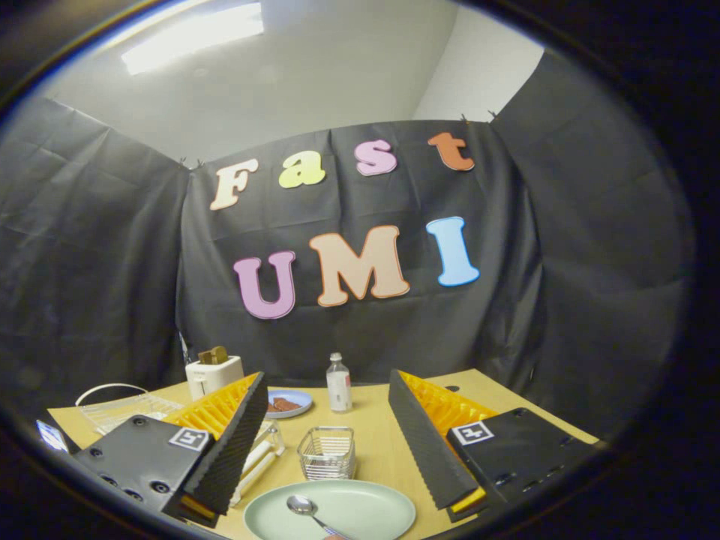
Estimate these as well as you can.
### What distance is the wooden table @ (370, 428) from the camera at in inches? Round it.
17 inches.

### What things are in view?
A toaster with bread, a bottle, a wire basket, a white basket with a handle, a green plate with a spoon, a bluish plate with brown food, and colorful letters on a black curtain are in view, along with the gripper's jaws.

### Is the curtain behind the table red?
No, the curtain behind the table is black.

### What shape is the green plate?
A rounded oval

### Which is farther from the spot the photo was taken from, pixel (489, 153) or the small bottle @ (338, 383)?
Pixel (489, 153).

